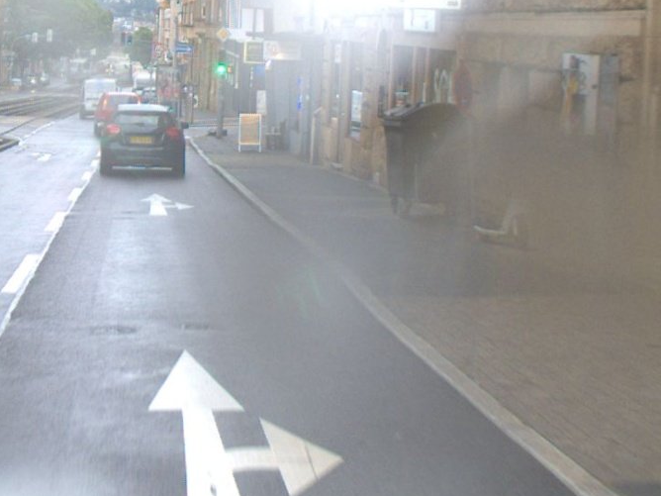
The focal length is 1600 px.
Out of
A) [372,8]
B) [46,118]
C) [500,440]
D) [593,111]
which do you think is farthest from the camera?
[46,118]

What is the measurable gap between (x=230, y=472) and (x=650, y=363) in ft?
11.8

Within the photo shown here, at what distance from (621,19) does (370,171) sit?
16127 mm

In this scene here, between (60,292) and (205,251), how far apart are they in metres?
3.31

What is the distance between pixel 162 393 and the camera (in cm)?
837

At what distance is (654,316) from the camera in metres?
11.4

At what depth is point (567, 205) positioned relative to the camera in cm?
1737

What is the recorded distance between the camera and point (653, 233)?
14.6 metres

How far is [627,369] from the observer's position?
929 cm

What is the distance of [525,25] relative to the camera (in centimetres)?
1904

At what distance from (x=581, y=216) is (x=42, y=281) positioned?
6.39 m

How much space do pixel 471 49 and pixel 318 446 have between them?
12898 mm

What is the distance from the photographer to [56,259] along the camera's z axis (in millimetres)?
14833

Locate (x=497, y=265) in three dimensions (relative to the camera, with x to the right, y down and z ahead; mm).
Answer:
(1439, 137, 14161)

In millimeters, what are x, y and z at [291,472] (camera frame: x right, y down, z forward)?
(-170, 893, 6795)

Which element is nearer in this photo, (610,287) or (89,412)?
(89,412)

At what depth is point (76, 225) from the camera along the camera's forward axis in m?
18.5

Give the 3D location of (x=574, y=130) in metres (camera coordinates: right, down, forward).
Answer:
(2.35, -1.10, 15.71)

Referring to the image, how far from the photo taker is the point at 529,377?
8.90 meters

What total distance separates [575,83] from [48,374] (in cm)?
803

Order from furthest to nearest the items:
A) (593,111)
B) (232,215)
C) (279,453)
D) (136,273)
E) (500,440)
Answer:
(232,215)
(593,111)
(136,273)
(500,440)
(279,453)

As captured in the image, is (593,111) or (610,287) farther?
(593,111)
